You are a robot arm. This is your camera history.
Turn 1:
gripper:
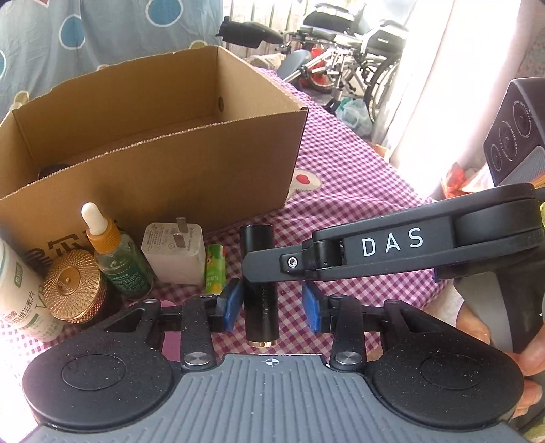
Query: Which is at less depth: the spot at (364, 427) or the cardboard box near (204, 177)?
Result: spot at (364, 427)
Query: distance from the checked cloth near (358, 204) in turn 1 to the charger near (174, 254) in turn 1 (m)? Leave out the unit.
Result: 0.184
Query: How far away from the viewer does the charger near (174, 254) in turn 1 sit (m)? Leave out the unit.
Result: 0.157
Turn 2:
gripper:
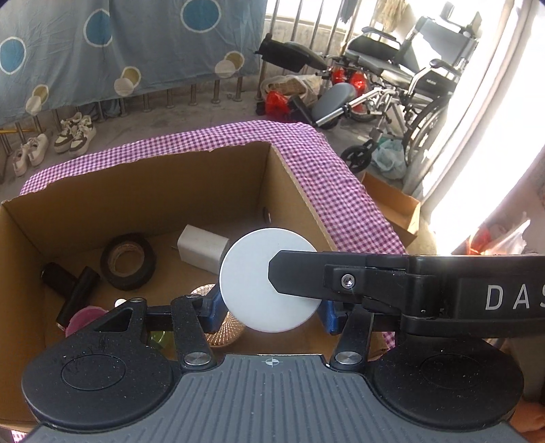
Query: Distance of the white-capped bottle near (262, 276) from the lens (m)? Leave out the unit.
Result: 0.108
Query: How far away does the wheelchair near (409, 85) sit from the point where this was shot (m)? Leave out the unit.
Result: 0.832
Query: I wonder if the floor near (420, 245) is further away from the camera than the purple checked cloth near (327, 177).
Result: Yes.
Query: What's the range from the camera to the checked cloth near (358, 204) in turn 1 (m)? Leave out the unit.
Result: 0.253
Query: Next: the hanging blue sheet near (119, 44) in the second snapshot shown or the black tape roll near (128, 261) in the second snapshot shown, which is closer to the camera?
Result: black tape roll
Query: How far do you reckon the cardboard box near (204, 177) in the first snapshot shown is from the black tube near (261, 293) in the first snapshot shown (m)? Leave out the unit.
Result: 0.090
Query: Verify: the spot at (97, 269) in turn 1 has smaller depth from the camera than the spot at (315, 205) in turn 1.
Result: Yes.
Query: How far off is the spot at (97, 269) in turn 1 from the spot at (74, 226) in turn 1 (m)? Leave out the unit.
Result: 0.036
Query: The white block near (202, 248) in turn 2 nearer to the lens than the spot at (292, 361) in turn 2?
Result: No.
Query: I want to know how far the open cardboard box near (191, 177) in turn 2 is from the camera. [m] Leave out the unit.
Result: 0.230
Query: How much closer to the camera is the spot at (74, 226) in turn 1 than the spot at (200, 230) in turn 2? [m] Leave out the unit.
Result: 0.096
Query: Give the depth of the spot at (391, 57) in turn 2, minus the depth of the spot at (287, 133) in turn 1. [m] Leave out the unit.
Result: 0.962
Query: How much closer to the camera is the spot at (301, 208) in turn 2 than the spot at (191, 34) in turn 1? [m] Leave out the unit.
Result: 0.887
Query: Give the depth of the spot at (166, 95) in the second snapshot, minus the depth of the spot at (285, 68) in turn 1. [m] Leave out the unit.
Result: 0.314
